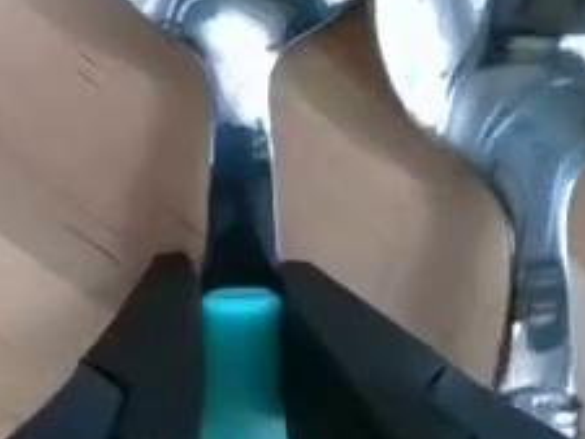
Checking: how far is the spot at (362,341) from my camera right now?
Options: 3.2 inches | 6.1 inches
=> 3.2 inches
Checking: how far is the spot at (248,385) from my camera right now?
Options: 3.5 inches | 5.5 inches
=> 3.5 inches
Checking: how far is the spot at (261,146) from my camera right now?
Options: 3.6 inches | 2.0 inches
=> 3.6 inches
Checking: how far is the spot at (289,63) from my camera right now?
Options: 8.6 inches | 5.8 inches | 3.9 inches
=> 3.9 inches
